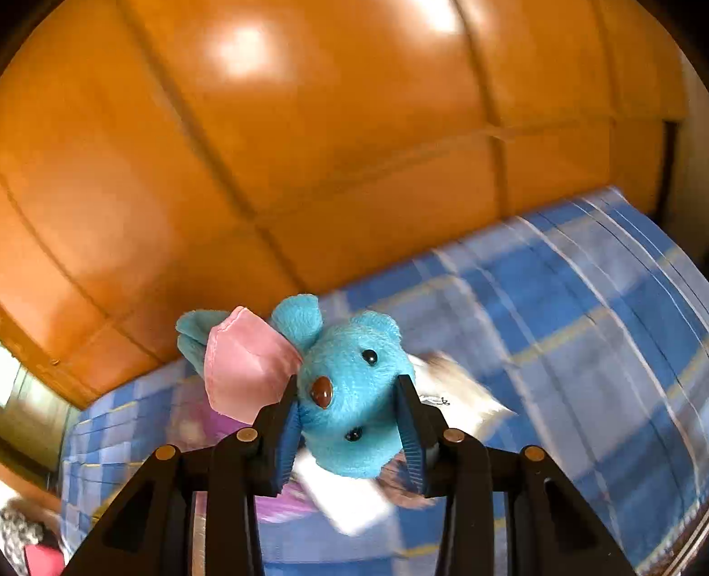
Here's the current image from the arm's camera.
**Does the blue checked bedspread at [582, 336] or the point at [279, 502] sit farther from the camera?
A. the point at [279, 502]
B. the blue checked bedspread at [582, 336]**
B.

**Need depth of the point at [163, 413] from the camera.
A. 21.5 cm
B. 40.1 cm**
B.

**The point at [445, 383] is how far from the camera?
A. 18.0 cm
B. 26.4 cm**
B.

**which is nearer, the point at [454, 447] or the point at [554, 183]
A. the point at [554, 183]
B. the point at [454, 447]**
B.

**At what distance from the camera does the point at [436, 227] appear?
A. 281.1 cm
B. 81.7 cm
C. 151.6 cm
D. 44.1 cm**
D.

**Can you measure the point at [436, 227] to the blue checked bedspread at [582, 336]?
A. 19.4 cm
B. 28.3 cm**
B.

